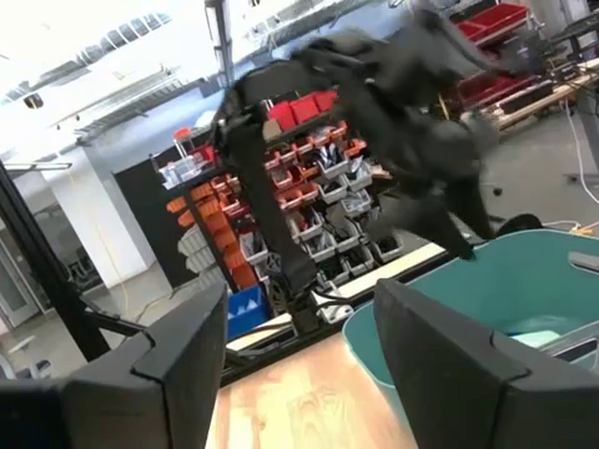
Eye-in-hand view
Question: How far from the camera would you say the spot at pixel [523, 171] is? Tell me briefly.
Answer: Estimated at 3.71 metres.

Question: Depth to the spot at pixel [226, 77], please. Tell me briefly.
Answer: The camera is 4.89 metres from the spot at pixel [226, 77].

Question: Find the distance between the spot at pixel [43, 159] and the camera. Tell me briefly.
Answer: It's 4.59 metres away.

Question: Where along the depth axis is the spot at pixel [15, 90], counting from the camera? Tell me briefly.
Answer: Around 3.55 metres.

Question: Determine whether the spot at pixel [200, 41] is positioned at a distance of less than 3 metres from the camera. Write 1 for yes and 0 for no.
Answer: 0

Question: Identify the one closer to the camera: the spot at pixel [157, 415] or the spot at pixel [352, 266]. Tell me briefly.
Answer: Pretty sure it's the spot at pixel [157, 415].

